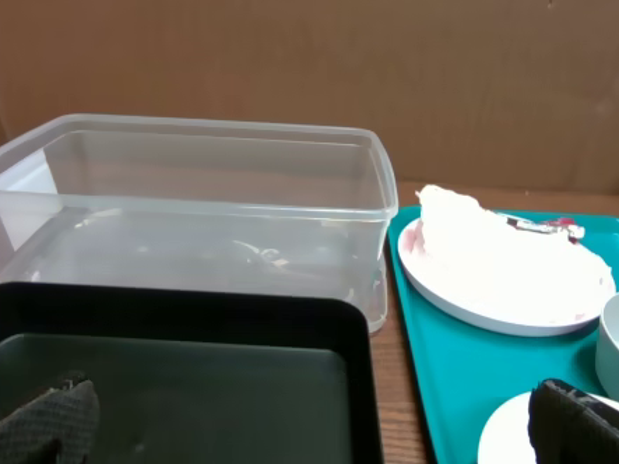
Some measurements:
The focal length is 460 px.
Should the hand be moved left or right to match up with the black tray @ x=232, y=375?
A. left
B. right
A
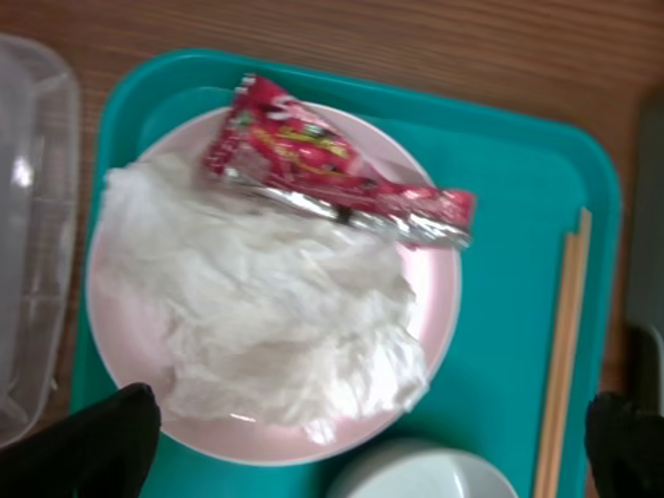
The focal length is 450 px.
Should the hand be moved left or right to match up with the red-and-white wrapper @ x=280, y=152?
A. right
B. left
B
